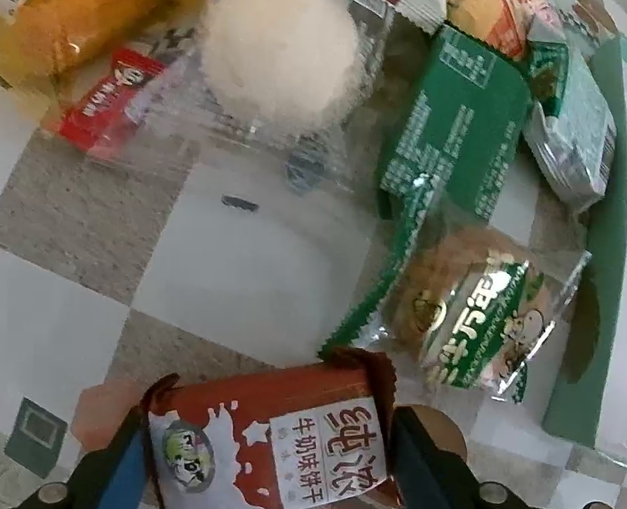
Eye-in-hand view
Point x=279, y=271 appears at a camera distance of 5.2 inches.
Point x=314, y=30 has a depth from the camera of 4.2 inches.
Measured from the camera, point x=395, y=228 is 5.6 inches away.
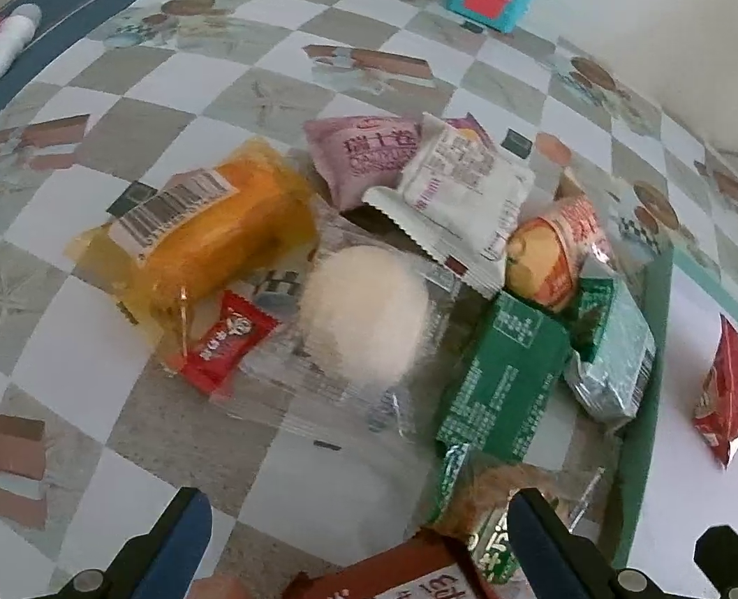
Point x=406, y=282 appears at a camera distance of 6.4 inches.
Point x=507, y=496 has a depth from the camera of 5.5 inches.
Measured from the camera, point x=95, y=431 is 6.0 inches away.
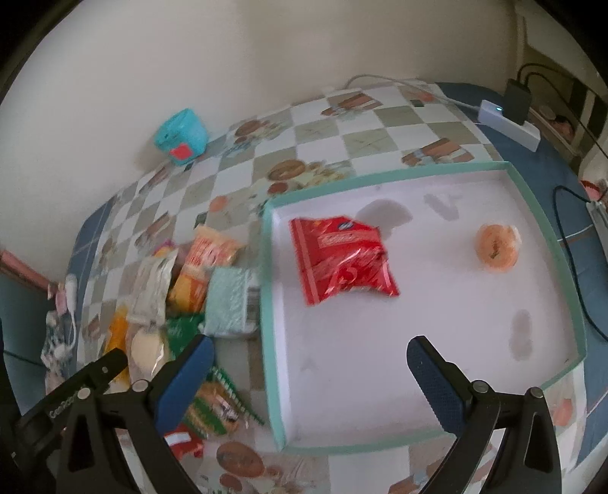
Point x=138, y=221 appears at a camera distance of 14.2 inches.
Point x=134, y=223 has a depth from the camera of 14.3 inches.
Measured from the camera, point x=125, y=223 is 14.9 inches away.
